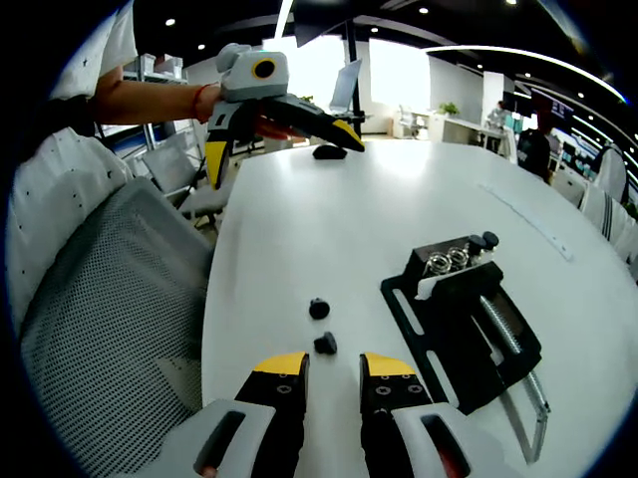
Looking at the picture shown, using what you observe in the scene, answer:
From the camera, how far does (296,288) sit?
21.5cm

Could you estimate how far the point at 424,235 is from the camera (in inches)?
10.57

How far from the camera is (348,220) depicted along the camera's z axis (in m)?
0.303

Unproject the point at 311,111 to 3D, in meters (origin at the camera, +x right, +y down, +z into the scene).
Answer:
(-0.021, -0.169, 0.206)

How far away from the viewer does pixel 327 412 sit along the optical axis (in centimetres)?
12.4

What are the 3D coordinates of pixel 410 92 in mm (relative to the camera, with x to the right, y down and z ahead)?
(1848, -3751, 3528)

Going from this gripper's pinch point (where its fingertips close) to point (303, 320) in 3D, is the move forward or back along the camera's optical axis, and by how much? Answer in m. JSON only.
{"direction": "forward", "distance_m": 0.061}

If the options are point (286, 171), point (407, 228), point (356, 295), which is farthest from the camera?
point (286, 171)

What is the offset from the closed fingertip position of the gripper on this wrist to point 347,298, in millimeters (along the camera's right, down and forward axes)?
(13, -20, 76)

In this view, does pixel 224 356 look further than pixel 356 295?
No

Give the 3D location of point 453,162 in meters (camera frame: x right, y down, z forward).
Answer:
(0.386, -0.290, 0.536)

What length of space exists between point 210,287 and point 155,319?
0.081 metres

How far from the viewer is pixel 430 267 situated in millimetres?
165

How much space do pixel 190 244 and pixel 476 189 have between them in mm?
565

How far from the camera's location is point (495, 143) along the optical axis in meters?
2.605

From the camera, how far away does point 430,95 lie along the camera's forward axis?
11.564ft

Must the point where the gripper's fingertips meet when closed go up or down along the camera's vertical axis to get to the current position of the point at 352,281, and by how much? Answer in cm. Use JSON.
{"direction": "up", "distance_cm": 3.5}

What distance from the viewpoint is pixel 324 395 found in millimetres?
134

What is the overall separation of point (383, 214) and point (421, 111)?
197.11 inches

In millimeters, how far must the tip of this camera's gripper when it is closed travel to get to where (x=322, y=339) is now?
36

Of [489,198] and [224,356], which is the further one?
[489,198]

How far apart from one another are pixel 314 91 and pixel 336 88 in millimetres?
3322

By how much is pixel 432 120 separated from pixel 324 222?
4192 millimetres

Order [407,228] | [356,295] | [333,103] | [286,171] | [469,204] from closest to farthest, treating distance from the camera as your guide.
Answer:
[356,295]
[407,228]
[469,204]
[286,171]
[333,103]

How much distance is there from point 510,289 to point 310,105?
335 mm

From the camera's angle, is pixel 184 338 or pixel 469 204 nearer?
pixel 184 338

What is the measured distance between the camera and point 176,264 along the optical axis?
213mm
